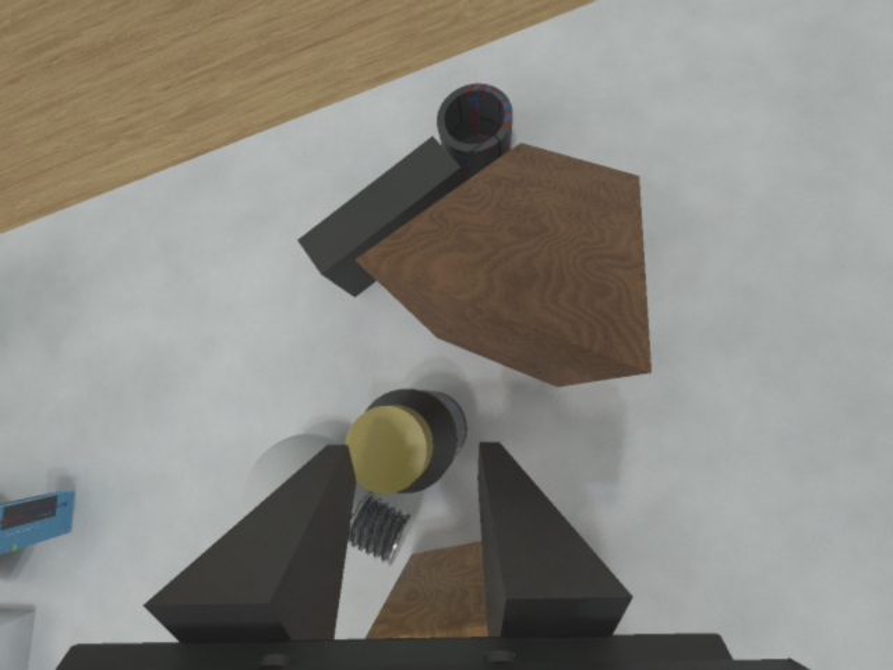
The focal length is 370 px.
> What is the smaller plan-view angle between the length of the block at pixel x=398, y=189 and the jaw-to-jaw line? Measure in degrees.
36
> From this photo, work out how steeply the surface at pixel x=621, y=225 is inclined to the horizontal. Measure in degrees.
44
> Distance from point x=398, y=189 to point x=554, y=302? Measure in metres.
0.131
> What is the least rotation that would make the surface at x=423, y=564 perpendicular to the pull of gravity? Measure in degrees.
90
